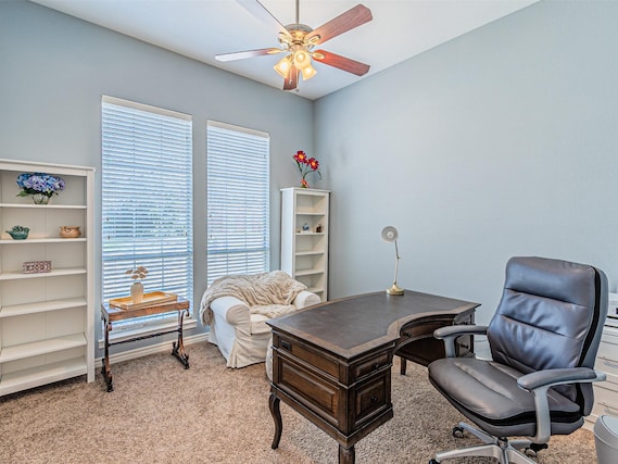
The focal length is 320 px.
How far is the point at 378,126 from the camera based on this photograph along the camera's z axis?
12.5ft

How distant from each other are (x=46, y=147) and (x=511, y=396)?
371cm

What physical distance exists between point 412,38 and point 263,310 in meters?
3.02

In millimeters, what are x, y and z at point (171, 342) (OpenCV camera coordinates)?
(-1474, 1184, 3411)

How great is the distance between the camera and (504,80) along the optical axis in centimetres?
276

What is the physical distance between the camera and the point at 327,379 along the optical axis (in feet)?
5.01

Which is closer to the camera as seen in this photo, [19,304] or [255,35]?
[19,304]

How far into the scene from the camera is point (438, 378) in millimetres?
1730

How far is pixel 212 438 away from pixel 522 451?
1.89 m

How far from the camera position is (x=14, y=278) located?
2351 millimetres

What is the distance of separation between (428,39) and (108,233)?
11.8 ft

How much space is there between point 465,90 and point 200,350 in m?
3.70

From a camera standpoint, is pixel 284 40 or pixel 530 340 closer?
pixel 530 340

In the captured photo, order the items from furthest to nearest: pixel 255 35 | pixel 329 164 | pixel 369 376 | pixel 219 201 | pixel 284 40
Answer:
pixel 329 164 > pixel 219 201 > pixel 255 35 > pixel 284 40 > pixel 369 376

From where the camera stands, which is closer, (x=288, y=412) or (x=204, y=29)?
(x=288, y=412)

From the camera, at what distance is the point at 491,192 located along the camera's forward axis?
2868mm

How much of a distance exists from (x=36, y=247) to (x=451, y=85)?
13.1ft

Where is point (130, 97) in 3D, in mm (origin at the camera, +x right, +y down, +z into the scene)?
(-1736, -1311, 3110)

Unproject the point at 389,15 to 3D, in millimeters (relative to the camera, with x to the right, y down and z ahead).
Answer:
(685, -1842, 2726)

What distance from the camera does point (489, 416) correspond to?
1425 millimetres

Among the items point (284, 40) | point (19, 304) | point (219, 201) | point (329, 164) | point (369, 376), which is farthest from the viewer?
point (329, 164)

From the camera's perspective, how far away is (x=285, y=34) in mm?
2068

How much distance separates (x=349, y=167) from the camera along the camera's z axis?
418 cm
